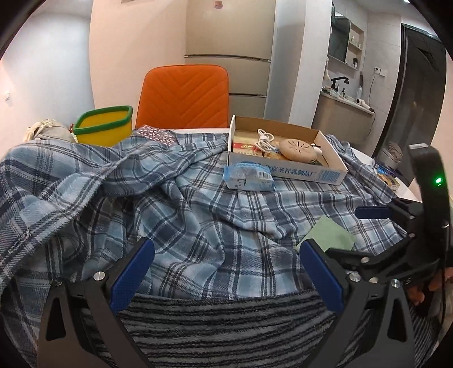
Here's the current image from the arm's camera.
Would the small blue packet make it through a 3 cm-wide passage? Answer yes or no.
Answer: No
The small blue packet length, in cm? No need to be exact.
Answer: 8 cm
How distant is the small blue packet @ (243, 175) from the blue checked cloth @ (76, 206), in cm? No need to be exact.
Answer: 22 cm
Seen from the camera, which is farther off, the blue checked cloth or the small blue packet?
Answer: The small blue packet
